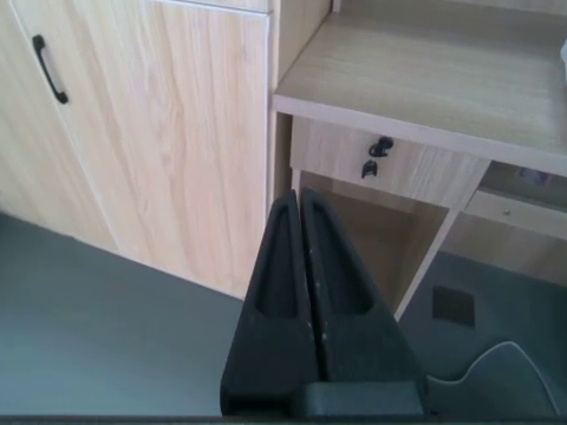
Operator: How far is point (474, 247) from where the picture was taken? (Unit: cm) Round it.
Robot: 110 cm.
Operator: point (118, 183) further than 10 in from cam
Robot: Yes.
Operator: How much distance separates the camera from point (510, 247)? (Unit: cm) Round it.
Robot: 106 cm.
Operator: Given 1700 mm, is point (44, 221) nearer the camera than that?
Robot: Yes.
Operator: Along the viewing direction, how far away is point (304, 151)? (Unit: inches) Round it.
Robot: 23 in.
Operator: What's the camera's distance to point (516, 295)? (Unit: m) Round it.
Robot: 1.06 m.
